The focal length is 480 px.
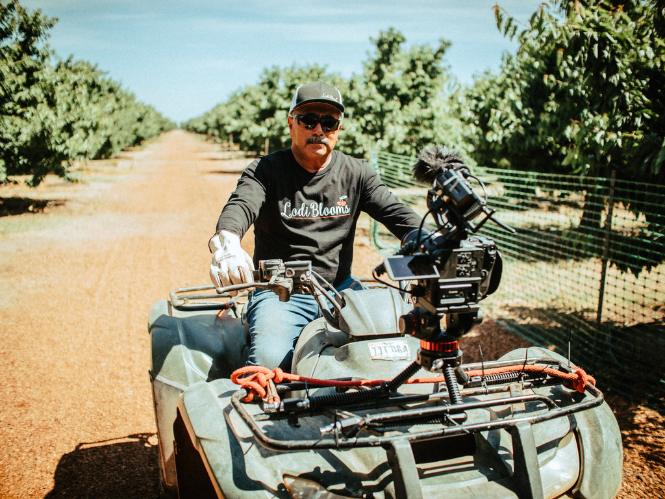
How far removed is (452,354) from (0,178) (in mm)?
13953

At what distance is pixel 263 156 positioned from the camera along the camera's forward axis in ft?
10.7

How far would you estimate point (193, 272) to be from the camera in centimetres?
784

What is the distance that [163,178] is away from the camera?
23234 mm

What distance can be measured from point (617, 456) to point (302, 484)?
123 cm

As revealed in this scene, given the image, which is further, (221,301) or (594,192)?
(594,192)

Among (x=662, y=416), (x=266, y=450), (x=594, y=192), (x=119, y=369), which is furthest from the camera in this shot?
(x=594, y=192)

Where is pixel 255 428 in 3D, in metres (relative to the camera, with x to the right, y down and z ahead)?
(-0.23, 0.55, 1.46)

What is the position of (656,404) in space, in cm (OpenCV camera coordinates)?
(270, 129, 398)

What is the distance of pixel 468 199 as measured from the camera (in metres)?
1.38

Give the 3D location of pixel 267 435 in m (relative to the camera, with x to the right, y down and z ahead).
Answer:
(-0.22, 0.64, 1.63)

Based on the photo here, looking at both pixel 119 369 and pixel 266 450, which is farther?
pixel 119 369

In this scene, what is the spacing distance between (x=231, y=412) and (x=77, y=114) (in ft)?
50.7

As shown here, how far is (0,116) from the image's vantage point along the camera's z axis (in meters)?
12.0

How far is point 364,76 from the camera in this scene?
45.5 feet

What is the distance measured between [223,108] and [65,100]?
1776 inches

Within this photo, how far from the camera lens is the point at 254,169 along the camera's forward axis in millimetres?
2973

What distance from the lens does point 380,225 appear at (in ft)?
35.3

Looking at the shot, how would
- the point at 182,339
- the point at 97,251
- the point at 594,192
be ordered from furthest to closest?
the point at 97,251 > the point at 594,192 > the point at 182,339

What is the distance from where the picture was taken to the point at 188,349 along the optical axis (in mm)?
2715

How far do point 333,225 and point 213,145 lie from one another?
71.8 m

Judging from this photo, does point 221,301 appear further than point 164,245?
No

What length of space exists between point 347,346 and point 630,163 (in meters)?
3.74
